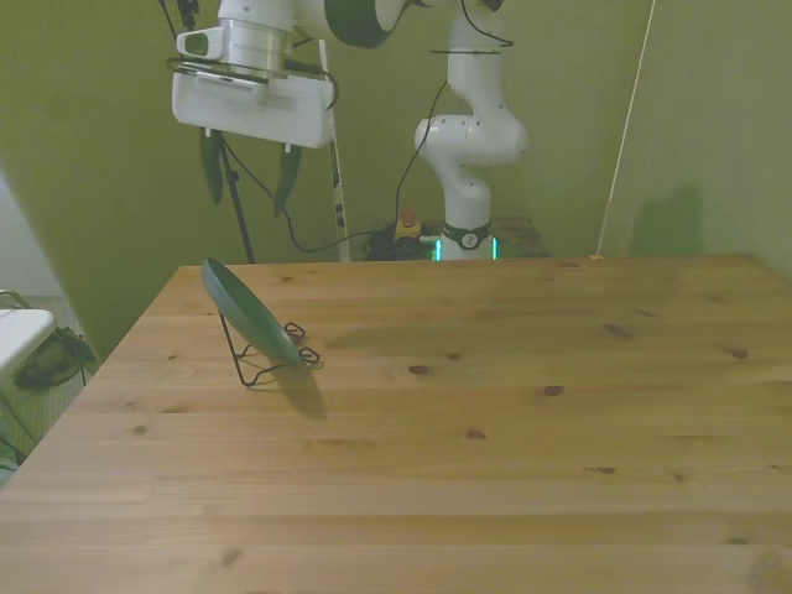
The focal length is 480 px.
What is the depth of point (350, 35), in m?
0.57
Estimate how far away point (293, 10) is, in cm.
59.4
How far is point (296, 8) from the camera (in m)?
0.59
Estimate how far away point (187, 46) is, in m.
0.57
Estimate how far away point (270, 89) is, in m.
0.58
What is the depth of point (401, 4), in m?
0.60
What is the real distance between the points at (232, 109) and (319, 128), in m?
0.11
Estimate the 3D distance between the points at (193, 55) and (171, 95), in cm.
6.4
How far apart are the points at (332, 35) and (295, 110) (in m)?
0.11
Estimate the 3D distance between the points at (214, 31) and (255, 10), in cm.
5.5
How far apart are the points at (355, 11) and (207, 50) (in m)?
0.18
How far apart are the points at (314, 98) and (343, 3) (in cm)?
10.7
